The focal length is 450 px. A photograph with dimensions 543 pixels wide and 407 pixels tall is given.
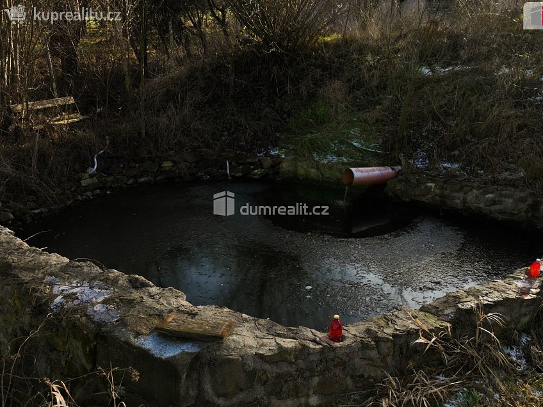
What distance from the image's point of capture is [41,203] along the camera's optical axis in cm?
766

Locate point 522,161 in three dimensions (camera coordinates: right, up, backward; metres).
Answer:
(4.15, 0.69, -7.48)

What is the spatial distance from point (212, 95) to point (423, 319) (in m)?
8.67

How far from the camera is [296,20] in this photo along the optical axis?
1072cm

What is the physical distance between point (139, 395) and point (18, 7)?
311 inches

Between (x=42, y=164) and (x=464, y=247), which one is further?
(x=42, y=164)

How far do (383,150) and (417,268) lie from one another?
12.9 feet

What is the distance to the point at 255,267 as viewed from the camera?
5.73 meters

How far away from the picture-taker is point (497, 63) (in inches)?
390

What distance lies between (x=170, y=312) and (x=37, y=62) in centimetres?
826

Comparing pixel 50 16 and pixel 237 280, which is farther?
pixel 50 16

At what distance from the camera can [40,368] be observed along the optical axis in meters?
3.44

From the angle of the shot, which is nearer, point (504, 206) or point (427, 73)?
point (504, 206)

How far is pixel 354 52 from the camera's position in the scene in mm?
11602

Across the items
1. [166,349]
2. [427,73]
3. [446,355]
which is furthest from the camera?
[427,73]

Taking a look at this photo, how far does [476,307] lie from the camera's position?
12.4 ft

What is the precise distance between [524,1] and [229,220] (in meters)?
9.59

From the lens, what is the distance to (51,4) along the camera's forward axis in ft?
28.1

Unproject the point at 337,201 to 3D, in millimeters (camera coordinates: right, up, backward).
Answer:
(1207, 41, -8258)

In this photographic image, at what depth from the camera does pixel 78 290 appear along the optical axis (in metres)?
3.60

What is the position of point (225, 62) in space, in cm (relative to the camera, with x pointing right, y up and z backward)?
(-117, 355, -1140)

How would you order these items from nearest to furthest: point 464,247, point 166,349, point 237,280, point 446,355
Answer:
point 166,349, point 446,355, point 237,280, point 464,247

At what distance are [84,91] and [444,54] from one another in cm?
848
